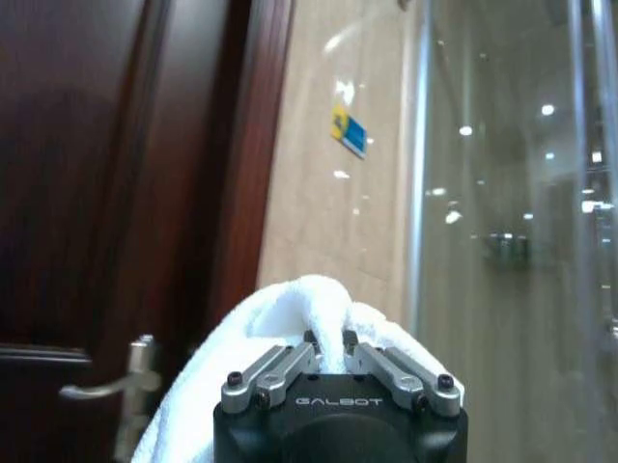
**From this vantage point, how far off is the surface at column 35, row 24, in centimetres? Number only.**
46.6

**What's the z-distance of the surface at column 205, row 99 from the camera, in centimetres? Number only.**
61.4

**Judge whether the surface at column 374, row 143 lies more than 200 centimeters away from the camera. Answer yes or no.**
No.

